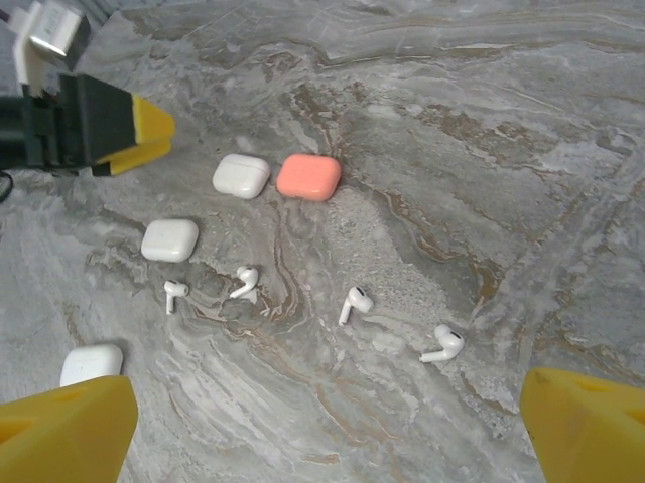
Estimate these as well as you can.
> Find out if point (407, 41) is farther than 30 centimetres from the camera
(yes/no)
Yes.
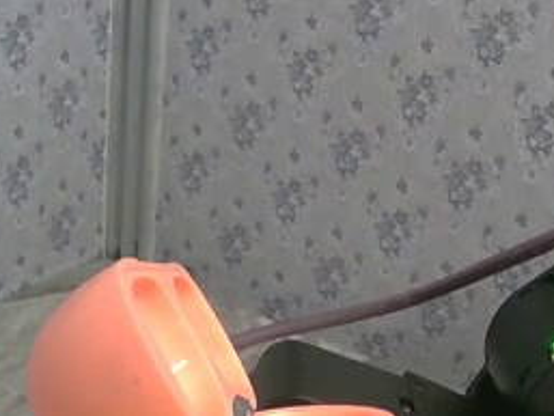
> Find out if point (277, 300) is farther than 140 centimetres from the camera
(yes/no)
No.
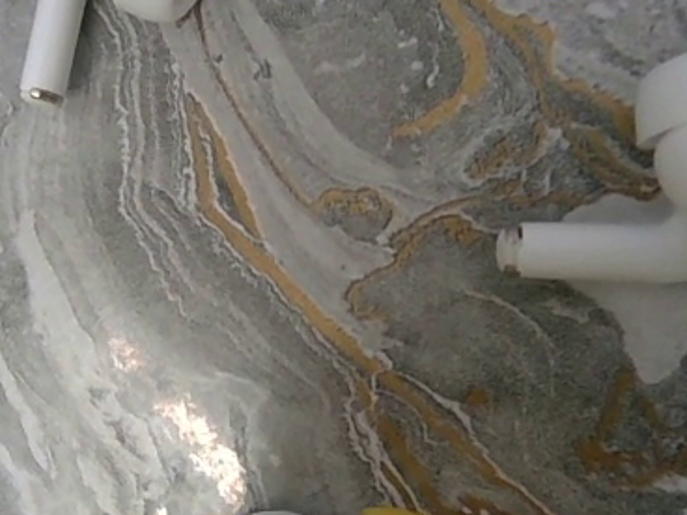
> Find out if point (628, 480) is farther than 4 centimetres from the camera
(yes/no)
Yes.
